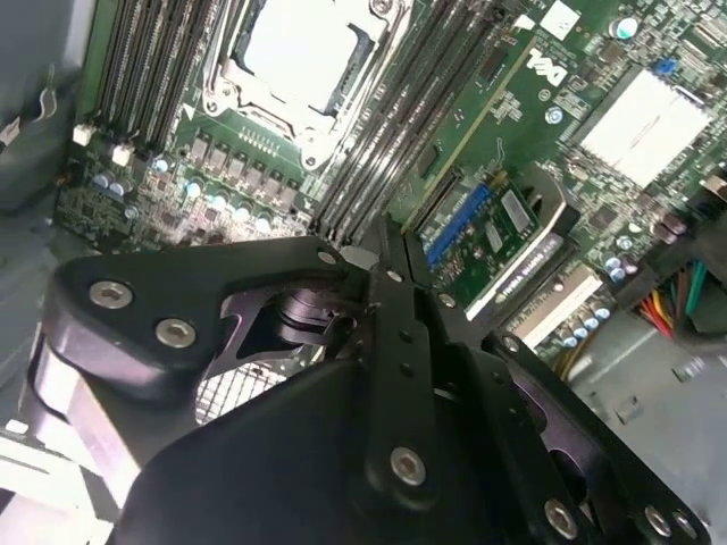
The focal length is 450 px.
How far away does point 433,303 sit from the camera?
0.128m

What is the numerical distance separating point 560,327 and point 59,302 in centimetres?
28.4

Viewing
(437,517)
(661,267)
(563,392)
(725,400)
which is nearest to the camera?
(437,517)

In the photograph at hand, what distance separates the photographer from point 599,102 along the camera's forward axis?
21.6 cm

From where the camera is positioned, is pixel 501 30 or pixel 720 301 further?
pixel 720 301

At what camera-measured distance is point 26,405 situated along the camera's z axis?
0.081 metres

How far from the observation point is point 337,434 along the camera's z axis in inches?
2.86

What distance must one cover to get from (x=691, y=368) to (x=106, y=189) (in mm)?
328

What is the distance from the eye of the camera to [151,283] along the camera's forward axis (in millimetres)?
79

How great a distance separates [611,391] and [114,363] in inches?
10.70

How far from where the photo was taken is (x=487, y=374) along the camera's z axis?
95 millimetres

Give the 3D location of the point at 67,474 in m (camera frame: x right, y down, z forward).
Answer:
(-0.113, 0.079, 0.171)

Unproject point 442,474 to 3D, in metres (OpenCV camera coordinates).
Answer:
(0.012, 0.030, 0.066)

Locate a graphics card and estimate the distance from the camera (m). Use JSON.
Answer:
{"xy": [511, 243], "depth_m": 0.190}

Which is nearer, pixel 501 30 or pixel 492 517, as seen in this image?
pixel 492 517

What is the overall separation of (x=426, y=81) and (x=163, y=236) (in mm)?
176

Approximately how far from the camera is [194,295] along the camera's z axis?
0.268ft

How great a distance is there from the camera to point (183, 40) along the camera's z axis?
0.209 m
